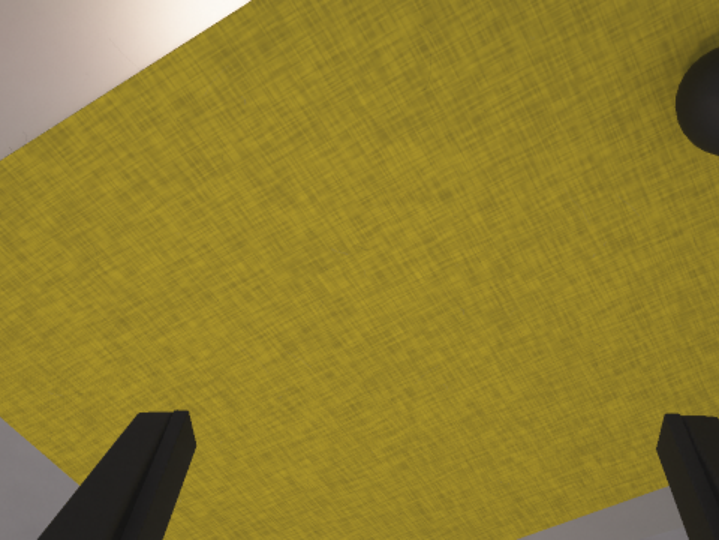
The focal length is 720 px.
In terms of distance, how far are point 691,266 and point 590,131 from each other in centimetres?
8.7

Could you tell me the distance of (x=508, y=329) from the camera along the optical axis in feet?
1.163

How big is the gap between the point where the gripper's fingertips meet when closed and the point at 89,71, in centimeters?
25.2

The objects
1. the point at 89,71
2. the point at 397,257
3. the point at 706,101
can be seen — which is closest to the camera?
the point at 706,101

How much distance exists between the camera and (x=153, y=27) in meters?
0.290

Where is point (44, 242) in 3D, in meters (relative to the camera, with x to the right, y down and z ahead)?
(-0.145, -0.013, 0.343)

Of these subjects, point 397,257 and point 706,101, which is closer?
point 706,101

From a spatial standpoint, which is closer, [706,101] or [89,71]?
[706,101]

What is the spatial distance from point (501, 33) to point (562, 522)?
292 mm

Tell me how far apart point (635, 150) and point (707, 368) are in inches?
5.19

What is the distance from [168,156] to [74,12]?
2.56 inches

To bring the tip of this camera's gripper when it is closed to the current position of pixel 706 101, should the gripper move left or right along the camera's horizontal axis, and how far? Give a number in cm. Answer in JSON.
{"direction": "right", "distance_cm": 11.6}

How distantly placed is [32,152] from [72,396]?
5.48 inches

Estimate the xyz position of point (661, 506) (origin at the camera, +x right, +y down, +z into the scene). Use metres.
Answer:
(0.179, 0.140, 0.420)

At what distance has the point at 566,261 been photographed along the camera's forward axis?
0.332 metres

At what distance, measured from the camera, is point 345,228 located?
330 millimetres

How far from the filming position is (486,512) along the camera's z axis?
42.6 centimetres

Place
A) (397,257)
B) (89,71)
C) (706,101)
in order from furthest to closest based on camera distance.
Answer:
(397,257), (89,71), (706,101)

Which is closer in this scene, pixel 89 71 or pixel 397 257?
pixel 89 71

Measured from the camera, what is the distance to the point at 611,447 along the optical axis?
393 millimetres

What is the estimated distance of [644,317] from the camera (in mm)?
346

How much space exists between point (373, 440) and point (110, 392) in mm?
142

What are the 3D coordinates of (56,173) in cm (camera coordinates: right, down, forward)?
(-13.2, -4.2, 32.4)

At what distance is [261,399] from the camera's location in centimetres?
38.7

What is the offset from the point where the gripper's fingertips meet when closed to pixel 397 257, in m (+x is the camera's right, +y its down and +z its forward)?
(0.008, -0.029, 0.231)

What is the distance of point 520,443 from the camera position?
0.395 meters
